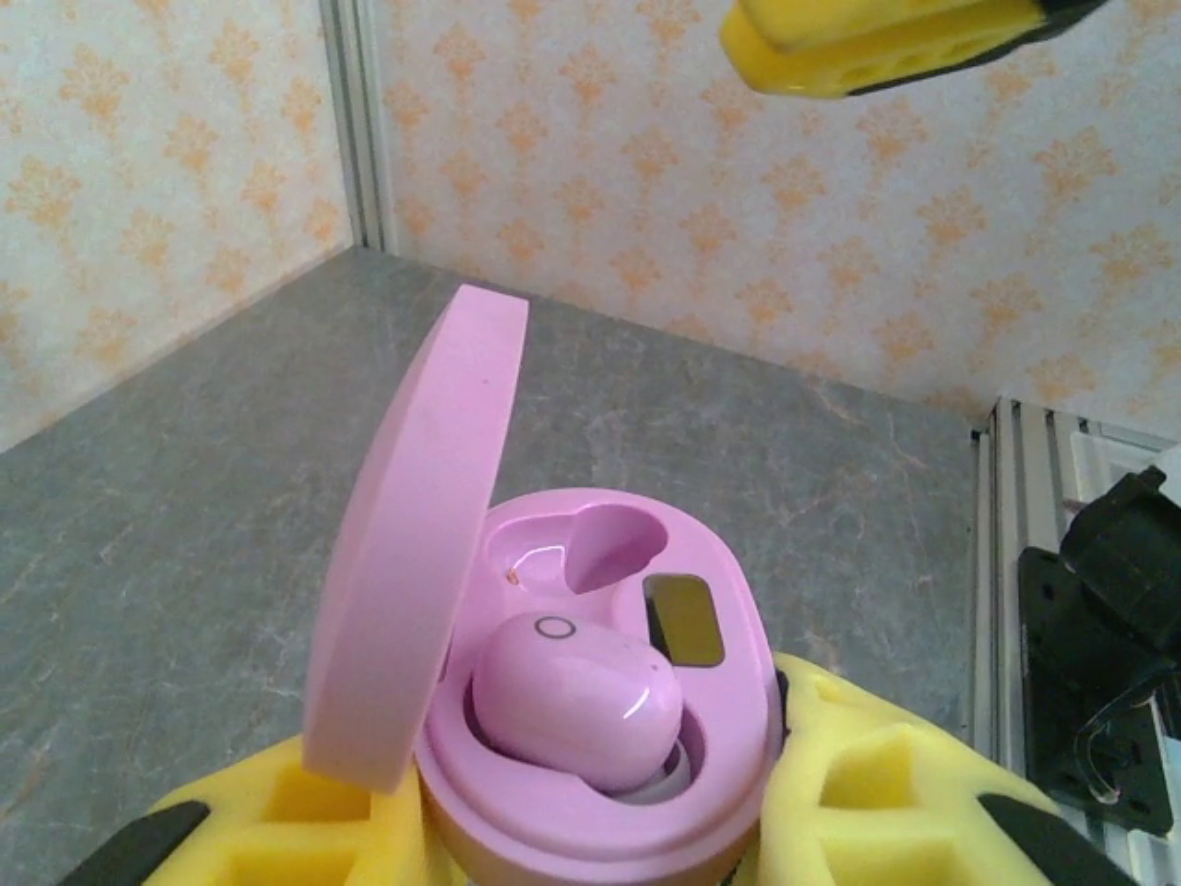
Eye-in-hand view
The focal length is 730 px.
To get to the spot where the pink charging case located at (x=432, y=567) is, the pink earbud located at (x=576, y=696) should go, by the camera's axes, 1.0 cm to the left, 1.5 cm up and 1.6 cm back.
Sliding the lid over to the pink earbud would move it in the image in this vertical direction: down.
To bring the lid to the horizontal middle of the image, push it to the right.
